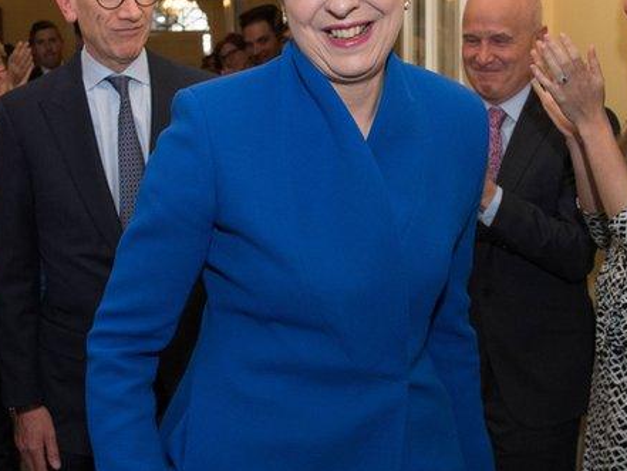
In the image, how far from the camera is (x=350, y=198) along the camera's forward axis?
5.20 ft

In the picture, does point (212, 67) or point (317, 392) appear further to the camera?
point (212, 67)

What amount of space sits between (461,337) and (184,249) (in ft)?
1.60

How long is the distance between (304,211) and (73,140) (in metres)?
1.16

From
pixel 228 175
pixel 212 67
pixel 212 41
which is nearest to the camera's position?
pixel 228 175

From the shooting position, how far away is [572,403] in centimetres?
286

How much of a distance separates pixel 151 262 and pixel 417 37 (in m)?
2.88

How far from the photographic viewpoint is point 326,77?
1.66 metres

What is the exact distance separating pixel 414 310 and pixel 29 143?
128 centimetres

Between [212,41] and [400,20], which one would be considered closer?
[400,20]

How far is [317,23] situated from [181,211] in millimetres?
317

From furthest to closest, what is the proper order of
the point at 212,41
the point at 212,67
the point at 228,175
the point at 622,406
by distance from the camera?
the point at 212,41, the point at 212,67, the point at 622,406, the point at 228,175

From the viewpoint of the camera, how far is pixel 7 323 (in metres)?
2.66

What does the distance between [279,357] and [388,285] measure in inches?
6.7

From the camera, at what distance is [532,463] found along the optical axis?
9.44 feet

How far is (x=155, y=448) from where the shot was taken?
1.59 metres

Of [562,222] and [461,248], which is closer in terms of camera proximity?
[461,248]

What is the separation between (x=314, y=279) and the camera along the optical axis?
156 cm

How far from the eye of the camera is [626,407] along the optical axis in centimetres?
244

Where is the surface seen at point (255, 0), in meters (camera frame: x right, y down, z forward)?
(-0.65, -2.60, 13.51)

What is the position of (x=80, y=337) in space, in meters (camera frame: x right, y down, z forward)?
(-0.50, 0.22, 2.58)

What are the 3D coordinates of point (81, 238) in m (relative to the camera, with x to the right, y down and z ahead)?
(-0.49, 0.01, 2.57)

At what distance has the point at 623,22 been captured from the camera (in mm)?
3360
